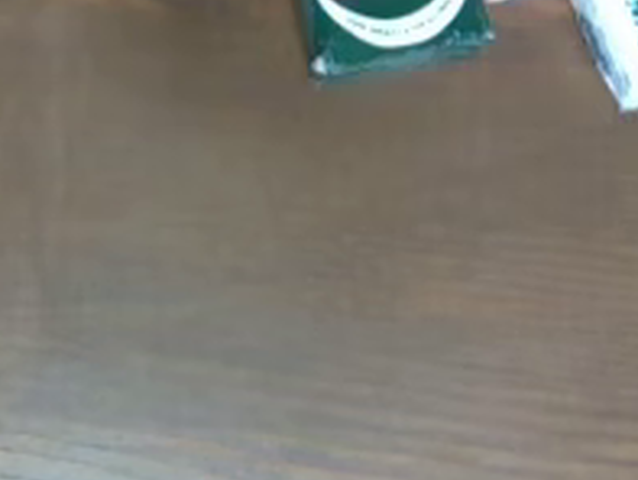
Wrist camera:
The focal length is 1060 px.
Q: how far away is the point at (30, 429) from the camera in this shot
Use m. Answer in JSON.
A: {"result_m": 0.375}
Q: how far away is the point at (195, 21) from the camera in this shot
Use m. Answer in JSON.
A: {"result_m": 0.394}
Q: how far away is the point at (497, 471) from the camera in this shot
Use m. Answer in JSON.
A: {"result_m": 0.397}
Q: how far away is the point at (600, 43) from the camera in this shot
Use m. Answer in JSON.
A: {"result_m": 0.393}
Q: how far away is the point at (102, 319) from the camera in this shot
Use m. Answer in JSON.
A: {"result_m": 0.381}
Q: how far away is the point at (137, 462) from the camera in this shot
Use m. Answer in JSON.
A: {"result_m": 0.380}
